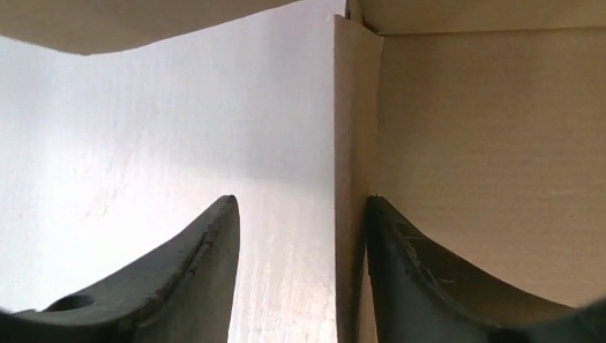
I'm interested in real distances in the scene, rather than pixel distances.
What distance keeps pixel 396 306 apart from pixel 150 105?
0.443 ft

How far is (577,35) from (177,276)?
15.3 centimetres

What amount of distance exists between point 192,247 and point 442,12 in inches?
4.53

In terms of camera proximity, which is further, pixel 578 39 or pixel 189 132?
pixel 189 132

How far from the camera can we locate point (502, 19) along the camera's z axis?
0.165 m

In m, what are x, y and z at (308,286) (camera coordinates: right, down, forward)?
(0.002, 0.044, 0.193)

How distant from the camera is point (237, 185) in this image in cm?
19.2

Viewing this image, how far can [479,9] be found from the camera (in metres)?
0.161

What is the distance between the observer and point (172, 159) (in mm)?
196

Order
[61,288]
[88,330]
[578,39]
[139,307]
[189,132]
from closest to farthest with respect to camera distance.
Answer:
[88,330] < [139,307] < [578,39] < [189,132] < [61,288]

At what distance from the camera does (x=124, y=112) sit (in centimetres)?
19.7

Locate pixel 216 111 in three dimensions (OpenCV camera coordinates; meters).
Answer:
(-0.033, -0.023, 0.188)

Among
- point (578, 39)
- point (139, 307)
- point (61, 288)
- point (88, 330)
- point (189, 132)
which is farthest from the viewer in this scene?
point (61, 288)

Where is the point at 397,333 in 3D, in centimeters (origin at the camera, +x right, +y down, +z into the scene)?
(1.8, 3.0, 9.4)

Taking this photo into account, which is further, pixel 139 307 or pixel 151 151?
pixel 151 151

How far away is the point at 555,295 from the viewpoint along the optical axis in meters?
0.176

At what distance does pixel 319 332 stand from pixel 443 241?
2.35 inches

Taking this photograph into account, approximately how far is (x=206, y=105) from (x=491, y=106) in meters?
0.105

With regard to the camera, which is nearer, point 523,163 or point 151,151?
point 523,163

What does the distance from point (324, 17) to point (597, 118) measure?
100mm

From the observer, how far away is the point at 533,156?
6.81 inches

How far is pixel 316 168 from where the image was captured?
18.4 centimetres

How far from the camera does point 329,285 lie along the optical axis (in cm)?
19.1
